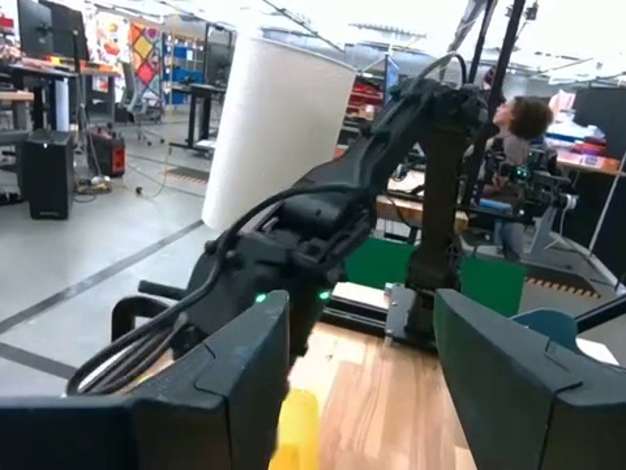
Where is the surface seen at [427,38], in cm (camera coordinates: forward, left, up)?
(477.2, -130.5, 224.0)

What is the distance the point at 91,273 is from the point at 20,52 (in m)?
2.537

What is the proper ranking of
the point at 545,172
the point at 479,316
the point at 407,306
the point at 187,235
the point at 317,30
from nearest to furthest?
the point at 479,316
the point at 407,306
the point at 545,172
the point at 187,235
the point at 317,30

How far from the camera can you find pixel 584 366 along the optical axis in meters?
0.065

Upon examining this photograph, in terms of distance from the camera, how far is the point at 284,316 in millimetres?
94

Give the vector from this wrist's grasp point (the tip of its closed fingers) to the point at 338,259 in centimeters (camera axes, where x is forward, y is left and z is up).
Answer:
(23.1, -0.7, 0.1)

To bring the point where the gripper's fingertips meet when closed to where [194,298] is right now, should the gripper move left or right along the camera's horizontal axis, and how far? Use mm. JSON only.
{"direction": "left", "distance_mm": 99}

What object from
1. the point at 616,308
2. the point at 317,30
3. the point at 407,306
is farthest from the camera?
the point at 317,30

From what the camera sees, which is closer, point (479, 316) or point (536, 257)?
point (479, 316)

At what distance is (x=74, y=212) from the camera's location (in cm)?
346.5

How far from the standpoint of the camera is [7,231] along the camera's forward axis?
115.36 inches

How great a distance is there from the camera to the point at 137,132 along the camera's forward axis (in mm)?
5854

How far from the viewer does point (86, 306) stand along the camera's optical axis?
2.231 m

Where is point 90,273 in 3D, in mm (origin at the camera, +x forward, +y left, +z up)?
(2555, 1327, -230)

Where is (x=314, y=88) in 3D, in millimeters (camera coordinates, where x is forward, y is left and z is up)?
(494, -3, 171)

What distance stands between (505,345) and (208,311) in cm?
25.9

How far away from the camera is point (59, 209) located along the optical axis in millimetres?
3249

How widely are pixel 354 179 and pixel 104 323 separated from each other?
2.086 meters

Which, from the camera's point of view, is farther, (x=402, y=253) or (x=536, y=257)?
(x=536, y=257)

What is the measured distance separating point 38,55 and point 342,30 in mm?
3091

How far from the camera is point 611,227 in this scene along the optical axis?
11.548 ft

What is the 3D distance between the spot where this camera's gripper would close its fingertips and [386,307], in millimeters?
702

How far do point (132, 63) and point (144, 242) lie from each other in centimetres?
323.0

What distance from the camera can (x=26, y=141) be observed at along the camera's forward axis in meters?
3.069

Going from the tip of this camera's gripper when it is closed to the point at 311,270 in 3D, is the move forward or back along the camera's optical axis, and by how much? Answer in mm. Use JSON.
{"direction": "forward", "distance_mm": 215}

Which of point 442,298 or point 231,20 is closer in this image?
point 442,298

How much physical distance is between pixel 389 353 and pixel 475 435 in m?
0.613
